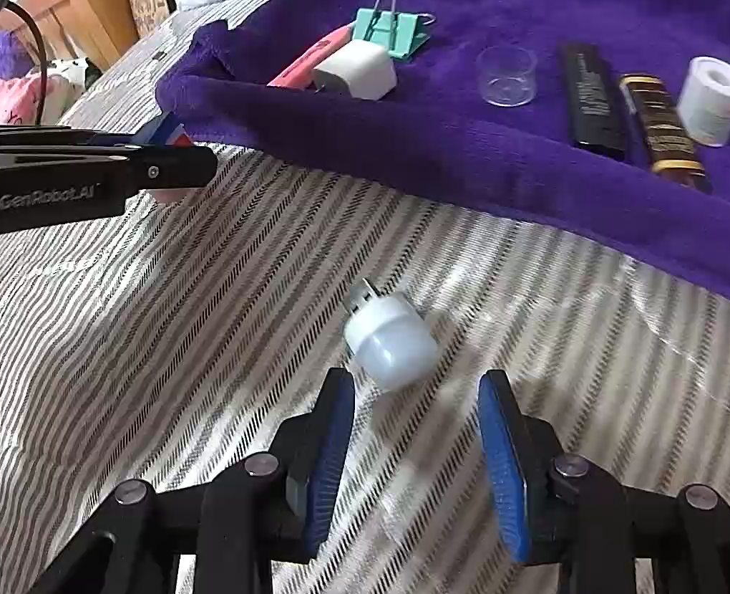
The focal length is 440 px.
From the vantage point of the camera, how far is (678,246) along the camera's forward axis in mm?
114

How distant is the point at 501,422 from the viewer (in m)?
0.092

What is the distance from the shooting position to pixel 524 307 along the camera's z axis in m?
0.140

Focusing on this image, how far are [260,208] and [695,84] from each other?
0.652ft

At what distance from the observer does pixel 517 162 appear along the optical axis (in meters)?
0.126

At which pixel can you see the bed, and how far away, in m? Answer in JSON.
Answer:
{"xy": [658, 428], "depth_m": 0.109}

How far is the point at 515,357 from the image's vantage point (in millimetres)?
133

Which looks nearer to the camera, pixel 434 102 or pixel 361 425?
pixel 361 425

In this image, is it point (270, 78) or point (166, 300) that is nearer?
point (166, 300)

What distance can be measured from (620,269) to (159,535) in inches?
6.14

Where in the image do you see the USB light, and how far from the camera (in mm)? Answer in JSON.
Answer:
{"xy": [391, 347], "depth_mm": 126}

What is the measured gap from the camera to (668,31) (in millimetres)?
181

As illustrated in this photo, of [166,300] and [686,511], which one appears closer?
[686,511]

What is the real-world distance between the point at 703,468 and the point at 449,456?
0.082 m

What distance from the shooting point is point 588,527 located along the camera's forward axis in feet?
0.193

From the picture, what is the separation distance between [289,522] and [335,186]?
0.470 feet

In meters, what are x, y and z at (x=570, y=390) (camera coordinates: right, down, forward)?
(0.062, 0.030, 0.123)

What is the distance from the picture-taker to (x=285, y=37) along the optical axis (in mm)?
232

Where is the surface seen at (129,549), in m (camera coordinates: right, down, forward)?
(-0.040, 0.042, 0.057)
